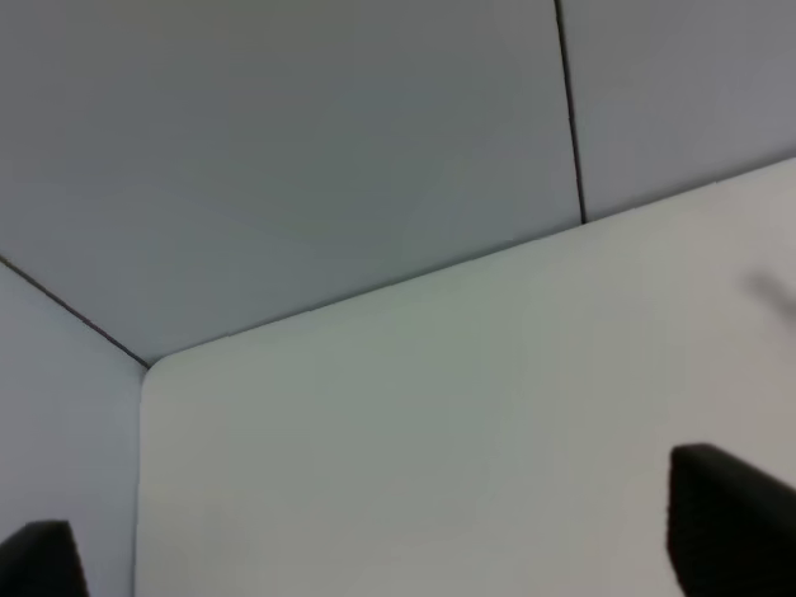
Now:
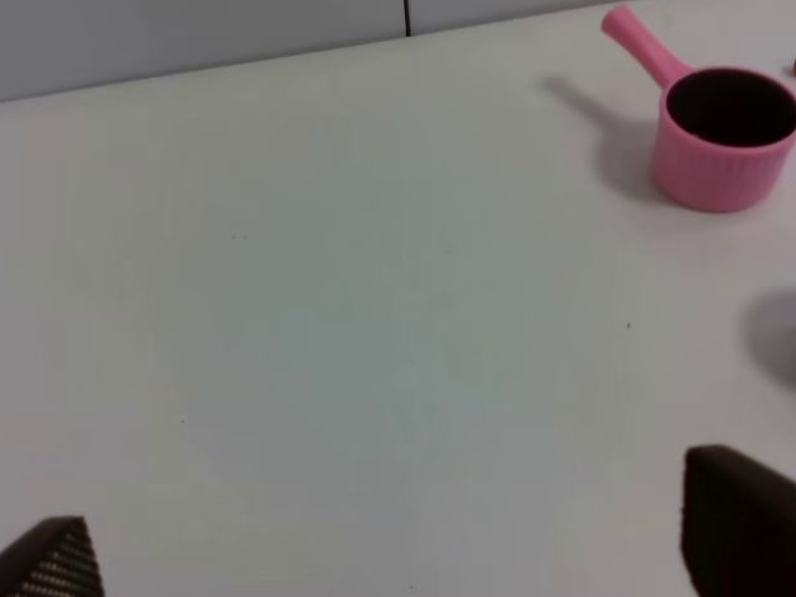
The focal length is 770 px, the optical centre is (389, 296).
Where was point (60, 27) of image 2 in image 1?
[230, 295]
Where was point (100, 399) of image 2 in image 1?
out of view
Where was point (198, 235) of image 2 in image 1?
[396, 525]
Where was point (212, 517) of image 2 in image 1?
out of view
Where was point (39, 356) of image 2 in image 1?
out of view
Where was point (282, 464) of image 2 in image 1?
out of view
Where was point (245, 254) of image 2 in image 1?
[445, 551]
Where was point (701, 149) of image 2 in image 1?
out of view
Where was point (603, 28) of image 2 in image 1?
out of view
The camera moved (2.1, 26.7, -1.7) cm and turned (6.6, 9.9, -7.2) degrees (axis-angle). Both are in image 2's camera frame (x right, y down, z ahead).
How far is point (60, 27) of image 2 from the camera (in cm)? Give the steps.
In image 1: (230, 295)
Lens distortion: small
Corrected for the turn = (230, 295) rotated by (-6.6, -9.9, 7.2) degrees = (79, 357)
Shift in y = 357 - 27 = 330 px
Pixels from centre = 357 - 296 = 61 px
Depth = (focal length * move down - pixels from centre * move ahead) / shift = (770 * 26.7 - 61 * (-1.7)) / 330 = (20559 - (-103.7)) / 330 = 20662.7 / 330 = 62.6 cm
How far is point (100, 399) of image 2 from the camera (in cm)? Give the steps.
In image 1: out of view, so can't triangulate
Depth ~ 46.5 cm
